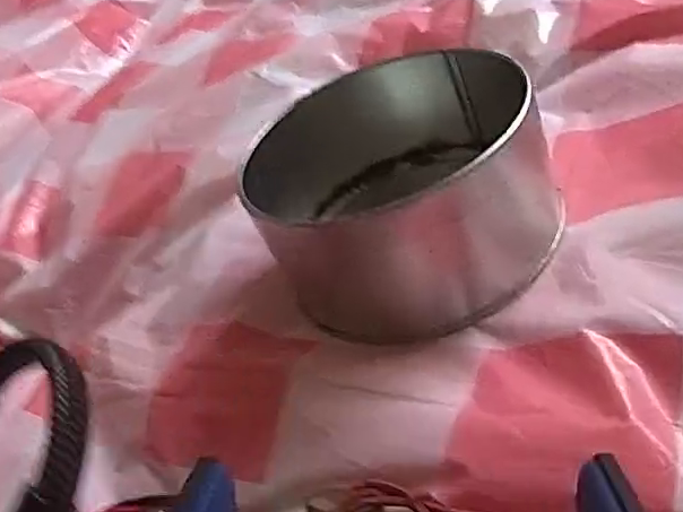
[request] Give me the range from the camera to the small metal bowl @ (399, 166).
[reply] Approx. 27.1 centimeters.
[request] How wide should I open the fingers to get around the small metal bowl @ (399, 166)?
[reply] Approx. 8.8 centimeters.
